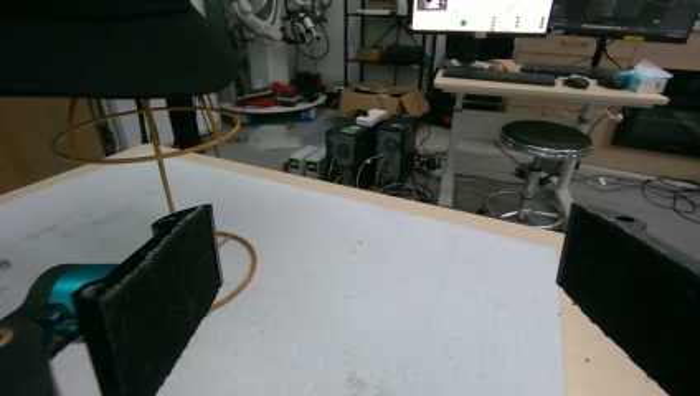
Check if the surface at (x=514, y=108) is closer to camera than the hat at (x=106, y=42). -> no
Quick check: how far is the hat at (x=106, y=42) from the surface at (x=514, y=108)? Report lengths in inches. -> About 98.1 in, straight-line.
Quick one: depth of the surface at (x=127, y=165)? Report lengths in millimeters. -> About 703 mm.
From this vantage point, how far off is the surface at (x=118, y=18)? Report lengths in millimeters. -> Depth: 243 mm.
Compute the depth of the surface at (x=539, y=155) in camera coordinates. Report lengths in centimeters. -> I'd say 127.4 cm.
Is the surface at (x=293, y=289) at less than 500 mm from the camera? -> yes
